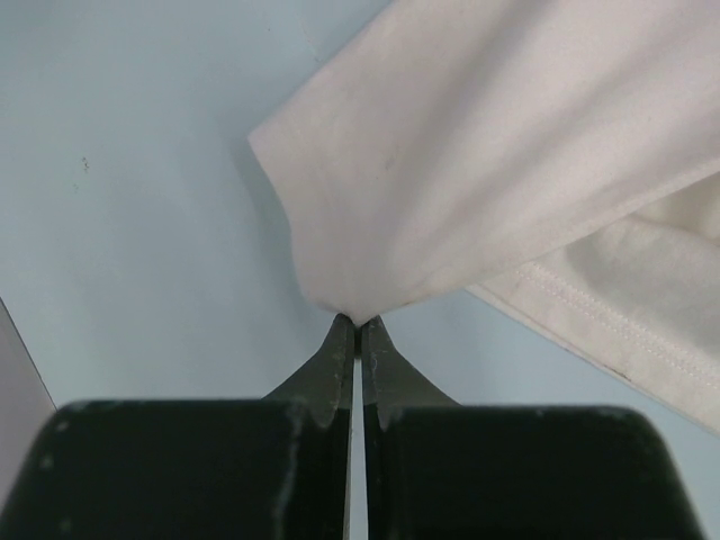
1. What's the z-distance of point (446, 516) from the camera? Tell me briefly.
Close to 0.030 m.
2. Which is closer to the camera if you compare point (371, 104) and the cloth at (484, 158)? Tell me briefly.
It looks like the cloth at (484, 158) is nearer.
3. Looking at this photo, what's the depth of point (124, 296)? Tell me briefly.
The depth is 0.237 m.
